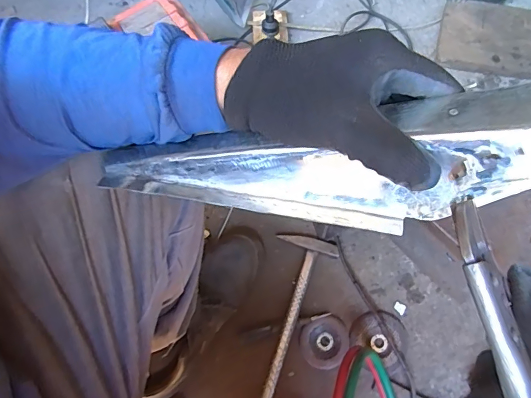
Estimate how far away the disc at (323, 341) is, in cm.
66.6
